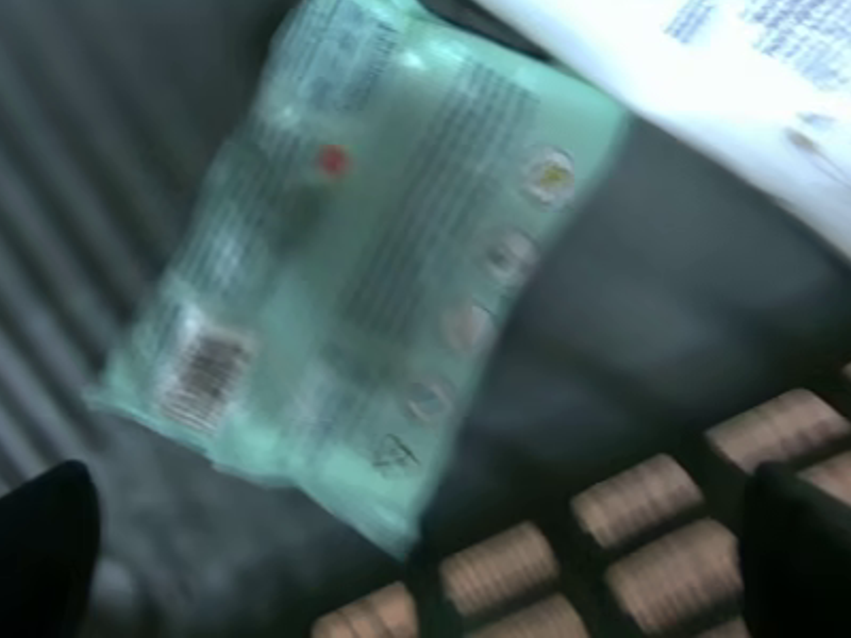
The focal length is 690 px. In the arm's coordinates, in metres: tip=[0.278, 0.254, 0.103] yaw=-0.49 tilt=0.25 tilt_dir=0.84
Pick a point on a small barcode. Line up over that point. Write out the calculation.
Small barcode: pixel (205, 373)
Going straight down, the gripper lands at: (384, 321)
Gap right in the picture ≈ -0.045 m
Gap up in the picture ≈ -0.013 m
Picture right, in the arm's axes = (cos(yaw), sin(yaw)) = (cos(-0.49), sin(-0.49)) = (0.882, -0.471)
Picture up, in the arm's axes = (-sin(yaw), cos(yaw)) = (0.471, 0.882)
Move = gap right × picture right + gap up × picture up = -0.045 × (0.882, -0.471) + (-0.013) × (0.471, 0.882) = (-0.046, 0.010) m
Goal = tip + move = (0.278, 0.254) + (-0.046, 0.010) = (0.232, 0.264) m
Length of the move = √((-0.046)² + 0.010²) = 0.047 m
Lined up already (within 0.02 m)? 0.047 ≥ 0.02, so no
